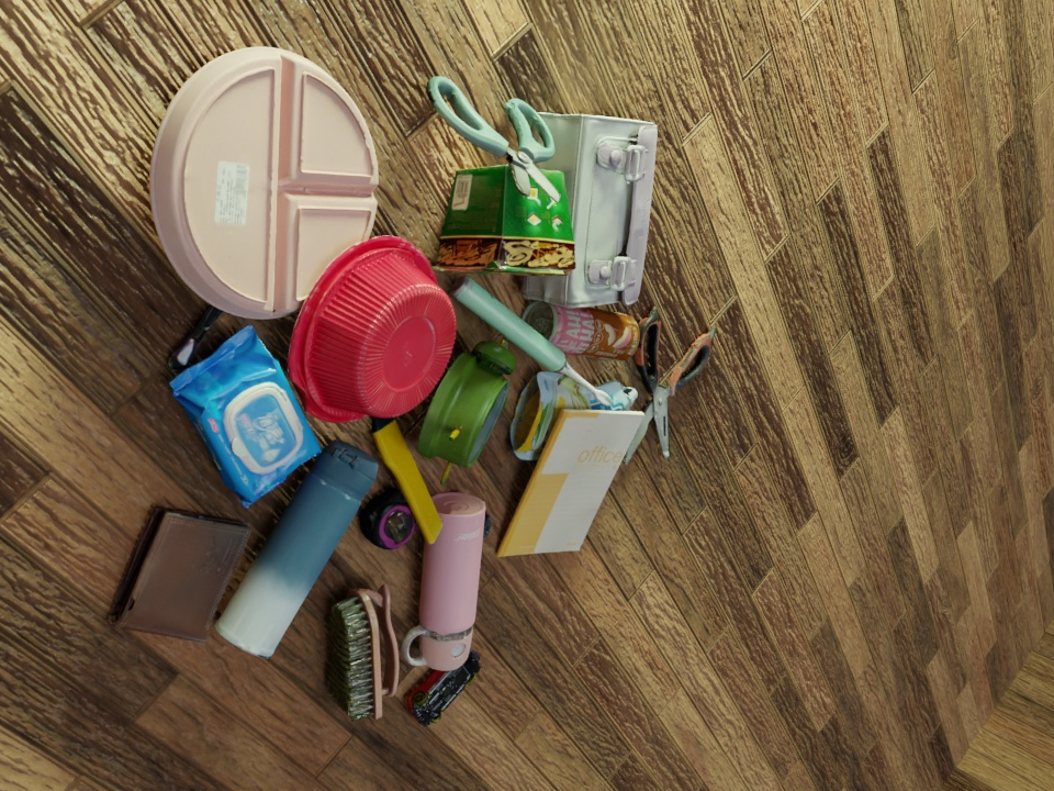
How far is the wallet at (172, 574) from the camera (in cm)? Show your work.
Edge pixels: (205, 515), (155, 634)
True size parallel to the image plane ≈ 12.0 cm
Size in pixels = √((205 - 155)² + (634 - 515)²) = 129 px
Focal length ≈ 1010 px
Depth = focal length · true size / size in pixels = 1010 · 12.0 / 129 = 94.0 cm
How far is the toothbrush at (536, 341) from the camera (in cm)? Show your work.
Edge pixels: (459, 285), (610, 403)
True size parallel to the image plane ≈ 20.4 cm
Size in pixels = √((610 - 459)² + (403 - 285)²) = 192 px
Depth = focal length · true size / size in pixels = 1010 · 20.4 / 192 = 107.3 cm
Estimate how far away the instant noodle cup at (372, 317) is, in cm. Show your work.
Edge pixels: (377, 236), (376, 418)
True size parallel to the image plane ≈ 17.2 cm
Size in pixels = √((377 - 376)² + (418 - 236)²) = 182 px
Depth = focal length · true size / size in pixels = 1010 · 17.2 / 182 = 95.5 cm
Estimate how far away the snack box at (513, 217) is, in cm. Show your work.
Edge pixels: (438, 238), (574, 238)
True size parallel to the image plane ≈ 13.6 cm
Size in pixels = 574 - 438 = 136 px
Depth = focal length · true size / size in pixels = 1010 · 13.6 / 136 = 101.0 cm
